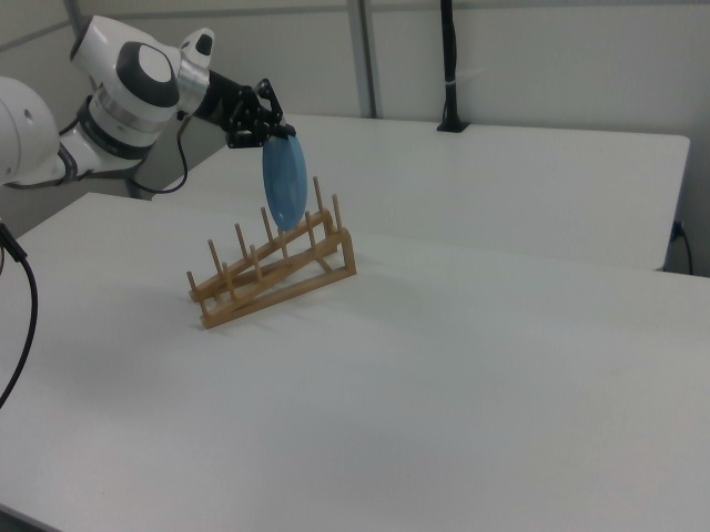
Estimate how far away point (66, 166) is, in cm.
84.6
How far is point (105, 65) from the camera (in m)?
0.88
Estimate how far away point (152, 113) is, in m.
0.89
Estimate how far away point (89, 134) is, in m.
0.91
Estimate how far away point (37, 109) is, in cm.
69.7
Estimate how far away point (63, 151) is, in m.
0.86
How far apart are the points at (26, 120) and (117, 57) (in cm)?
24.4
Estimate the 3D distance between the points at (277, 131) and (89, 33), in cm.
33.4
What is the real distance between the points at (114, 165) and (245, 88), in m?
0.25
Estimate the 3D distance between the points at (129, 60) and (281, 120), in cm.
29.6
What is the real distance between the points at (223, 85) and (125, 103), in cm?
19.3
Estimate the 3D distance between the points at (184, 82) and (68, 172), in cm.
22.6
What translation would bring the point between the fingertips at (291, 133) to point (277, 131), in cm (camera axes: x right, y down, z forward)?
-2.1, 0.0, -1.9
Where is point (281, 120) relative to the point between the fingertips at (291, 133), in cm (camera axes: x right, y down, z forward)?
-1.4, -1.6, -3.0
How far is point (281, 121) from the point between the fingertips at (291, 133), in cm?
3.8
